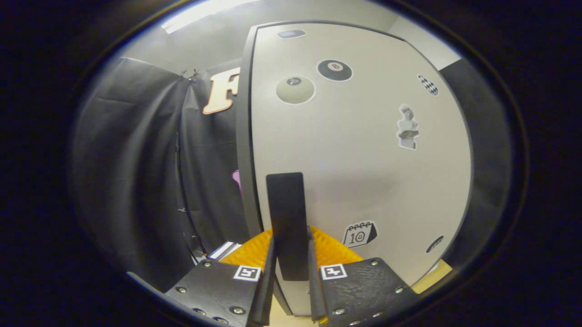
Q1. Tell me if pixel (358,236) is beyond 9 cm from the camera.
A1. yes

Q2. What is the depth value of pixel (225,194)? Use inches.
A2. Roughly 23.7 in.

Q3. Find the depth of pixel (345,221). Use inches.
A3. That's 5.3 in.

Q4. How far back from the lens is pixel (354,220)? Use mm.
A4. Close to 133 mm.

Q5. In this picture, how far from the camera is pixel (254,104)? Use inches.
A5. Roughly 5.3 in from the viewpoint.

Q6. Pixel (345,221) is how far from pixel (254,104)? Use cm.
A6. About 16.4 cm, straight-line.

